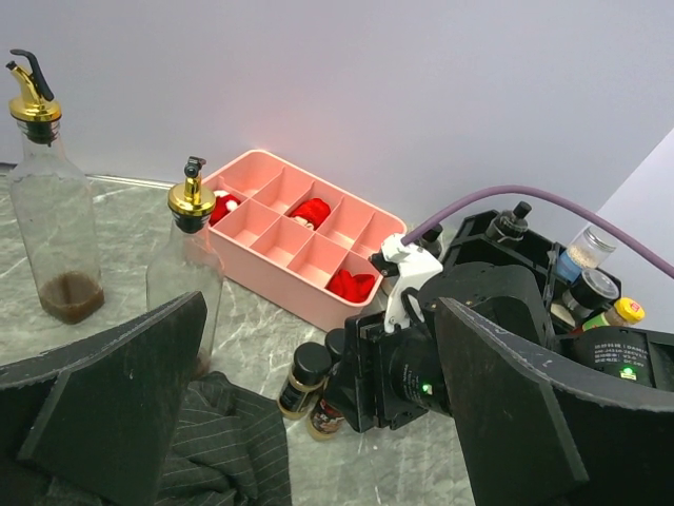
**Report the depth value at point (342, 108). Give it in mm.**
687 mm

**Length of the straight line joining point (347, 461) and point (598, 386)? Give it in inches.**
17.7 in

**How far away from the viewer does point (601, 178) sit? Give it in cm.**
86.4 cm

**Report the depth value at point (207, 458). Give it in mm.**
334 mm

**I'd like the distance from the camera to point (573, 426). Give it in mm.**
63 mm

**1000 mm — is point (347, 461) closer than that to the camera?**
yes

